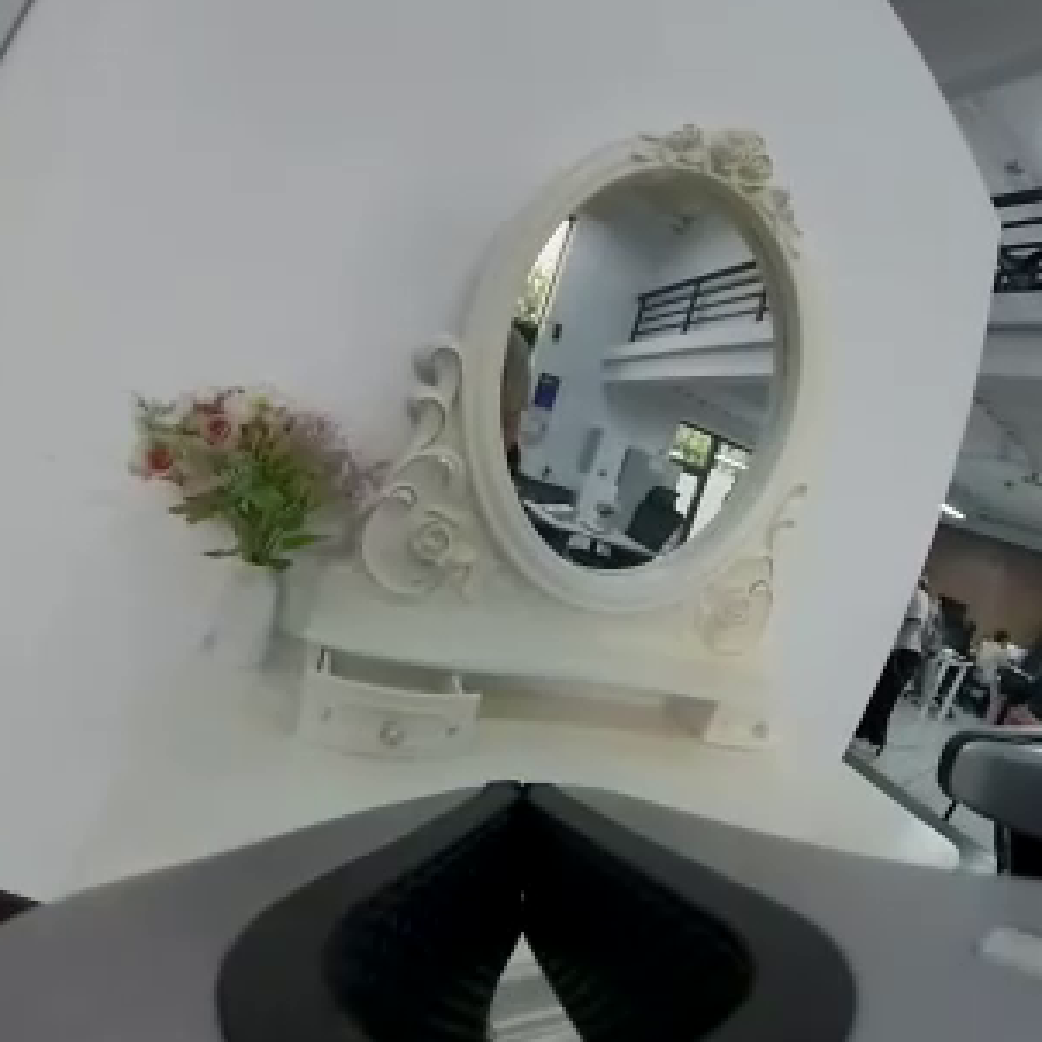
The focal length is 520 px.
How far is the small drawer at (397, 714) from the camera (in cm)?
51.4
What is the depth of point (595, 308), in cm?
65.2
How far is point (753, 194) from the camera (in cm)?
60.9
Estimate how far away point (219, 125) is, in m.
0.46
